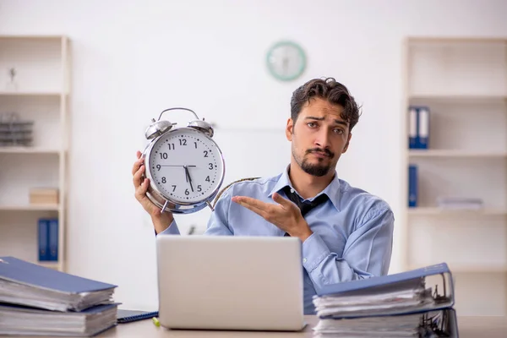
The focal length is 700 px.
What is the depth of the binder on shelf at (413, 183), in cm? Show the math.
Endpoints: (413, 164), (413, 207)
Real span ≈ 27.6 cm
Span in pixels = 207 - 164 = 43 px
Depth = focal length * real span / span in pixels = 700 * 27.6 / 43 = 449.3 cm
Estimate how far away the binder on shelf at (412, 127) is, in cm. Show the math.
Endpoints: (413, 106), (412, 148)
Real span ≈ 26.5 cm
Span in pixels = sqrt((413 - 412)^2 + (148 - 106)^2) = 42 px
Depth = focal length * real span / span in pixels = 700 * 26.5 / 42 = 441.7 cm
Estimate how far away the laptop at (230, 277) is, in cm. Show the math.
Endpoints: (157, 279), (303, 282)
Real span ≈ 29.9 cm
Span in pixels = sqrt((303 - 157)^2 + (282 - 279)^2) = 146 px
Depth = focal length * real span / span in pixels = 700 * 29.9 / 146 = 143.4 cm
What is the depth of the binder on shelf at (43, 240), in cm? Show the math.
Endpoints: (43, 218), (43, 261)
Real span ≈ 27.5 cm
Span in pixels = 261 - 218 = 43 px
Depth = focal length * real span / span in pixels = 700 * 27.5 / 43 = 447.7 cm
